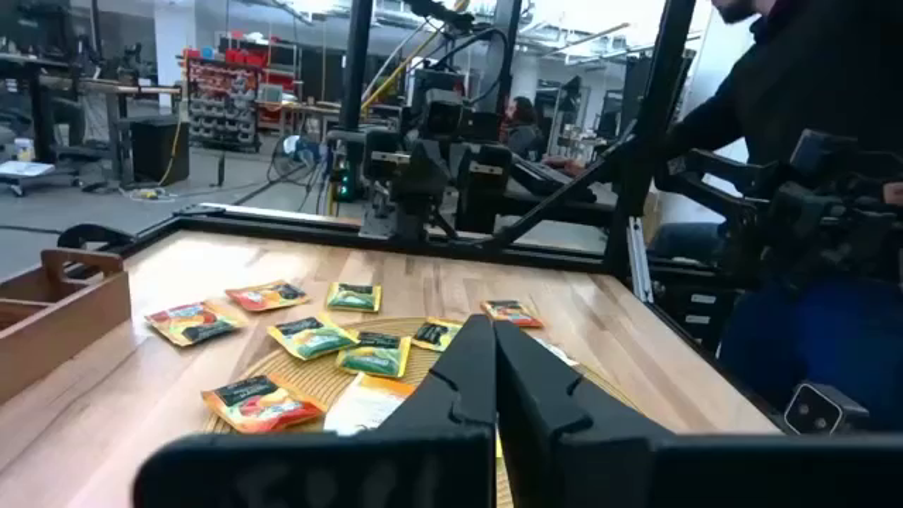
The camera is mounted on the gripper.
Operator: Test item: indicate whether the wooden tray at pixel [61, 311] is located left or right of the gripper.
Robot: left
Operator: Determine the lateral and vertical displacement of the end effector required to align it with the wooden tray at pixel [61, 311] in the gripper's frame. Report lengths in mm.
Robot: left: 342; down: 116
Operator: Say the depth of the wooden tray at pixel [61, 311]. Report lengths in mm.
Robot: 380
